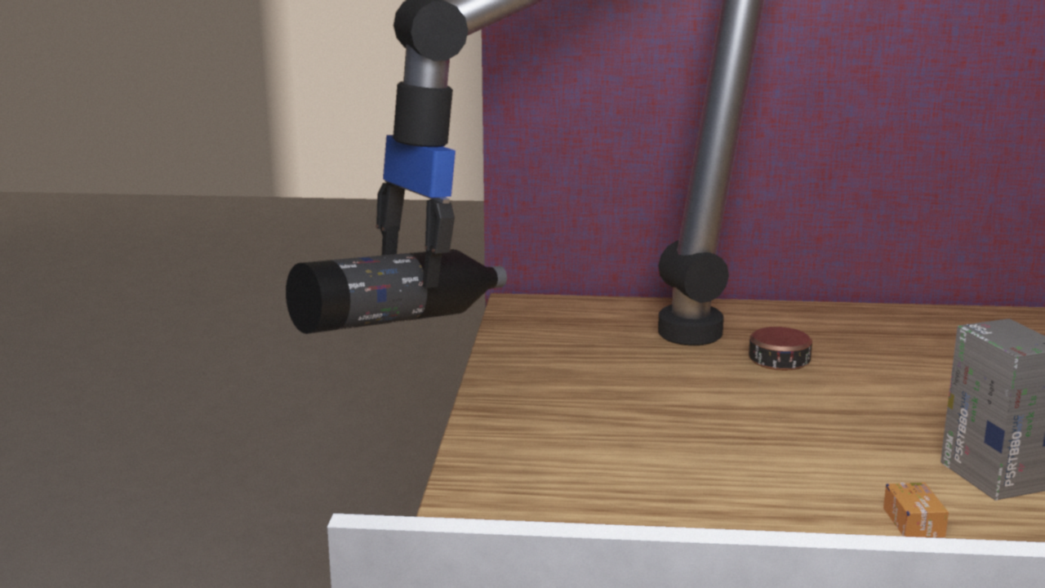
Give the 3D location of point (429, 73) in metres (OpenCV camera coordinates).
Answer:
(-0.113, -0.270, 1.462)

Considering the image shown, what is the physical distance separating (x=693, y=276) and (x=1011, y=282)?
559 mm

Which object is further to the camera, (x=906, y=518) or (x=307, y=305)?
(x=307, y=305)

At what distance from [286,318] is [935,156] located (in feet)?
9.97

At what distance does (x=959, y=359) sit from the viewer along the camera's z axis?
1319mm

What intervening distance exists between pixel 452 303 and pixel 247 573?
4.971 ft

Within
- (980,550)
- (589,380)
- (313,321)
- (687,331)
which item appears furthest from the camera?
(687,331)

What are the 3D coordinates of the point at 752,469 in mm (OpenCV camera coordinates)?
(261, 200, 1357)

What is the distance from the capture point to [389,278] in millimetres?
1498

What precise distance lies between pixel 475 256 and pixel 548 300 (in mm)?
3279

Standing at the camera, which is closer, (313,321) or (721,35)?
(313,321)

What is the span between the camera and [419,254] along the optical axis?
1558mm

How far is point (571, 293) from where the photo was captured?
193.8 cm

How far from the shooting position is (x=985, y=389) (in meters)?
1.28

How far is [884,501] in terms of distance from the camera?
1.27m

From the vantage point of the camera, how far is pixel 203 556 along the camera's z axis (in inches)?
113.81

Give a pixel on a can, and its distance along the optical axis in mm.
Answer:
(780,348), 1617 mm

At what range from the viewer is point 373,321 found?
1503 millimetres
